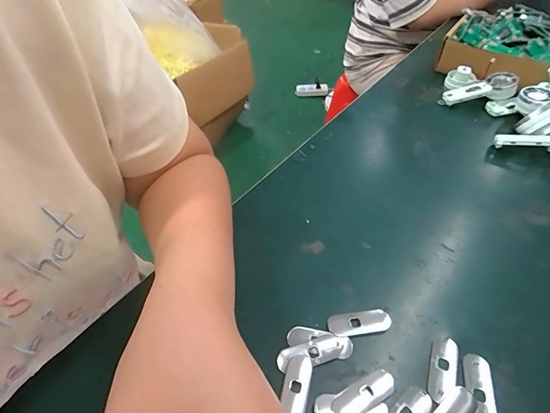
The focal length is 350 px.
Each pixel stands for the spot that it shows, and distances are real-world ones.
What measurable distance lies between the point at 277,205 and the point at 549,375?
263mm

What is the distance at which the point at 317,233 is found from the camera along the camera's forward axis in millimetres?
353

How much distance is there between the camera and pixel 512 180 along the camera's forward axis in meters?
0.405

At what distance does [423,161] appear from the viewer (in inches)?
16.65

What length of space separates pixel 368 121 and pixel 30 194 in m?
0.407

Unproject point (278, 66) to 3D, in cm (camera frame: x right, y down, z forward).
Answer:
(1.9, -76.5, 190.6)

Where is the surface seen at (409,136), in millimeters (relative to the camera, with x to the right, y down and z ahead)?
(174, -90, 451)

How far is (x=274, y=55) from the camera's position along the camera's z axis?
194.3 centimetres

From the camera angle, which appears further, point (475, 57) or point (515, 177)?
point (475, 57)

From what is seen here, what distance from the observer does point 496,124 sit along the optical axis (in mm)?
460

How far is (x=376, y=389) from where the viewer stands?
0.248 meters

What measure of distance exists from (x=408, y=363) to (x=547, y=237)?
0.203 metres

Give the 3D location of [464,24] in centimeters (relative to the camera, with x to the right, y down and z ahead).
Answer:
(29.2, -28.0, 53.7)

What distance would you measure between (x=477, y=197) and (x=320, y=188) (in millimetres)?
171

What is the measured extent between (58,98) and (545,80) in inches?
21.73

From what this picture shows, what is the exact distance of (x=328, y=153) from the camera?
44.0cm

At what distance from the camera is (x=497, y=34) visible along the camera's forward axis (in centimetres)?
49.8

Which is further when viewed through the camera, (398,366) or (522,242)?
(522,242)

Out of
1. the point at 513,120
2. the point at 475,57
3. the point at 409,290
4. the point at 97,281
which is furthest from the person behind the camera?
the point at 475,57

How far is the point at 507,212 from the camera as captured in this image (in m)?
0.365

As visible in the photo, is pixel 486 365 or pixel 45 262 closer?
pixel 45 262

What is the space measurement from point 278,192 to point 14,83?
26.1 centimetres

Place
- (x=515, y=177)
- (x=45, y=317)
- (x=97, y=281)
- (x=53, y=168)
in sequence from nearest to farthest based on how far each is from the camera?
(x=53, y=168) < (x=45, y=317) < (x=97, y=281) < (x=515, y=177)
